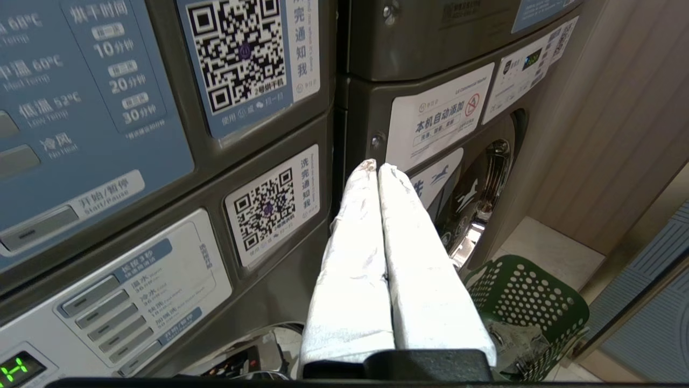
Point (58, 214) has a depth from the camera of 16.5 centimeters.
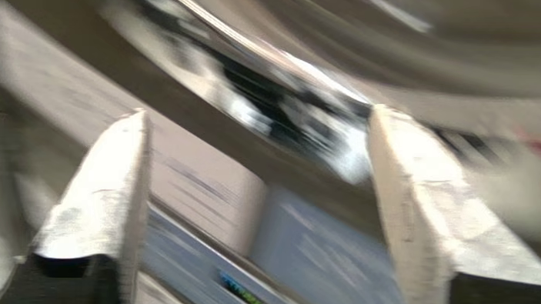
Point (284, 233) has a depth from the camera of 32.6 centimeters.
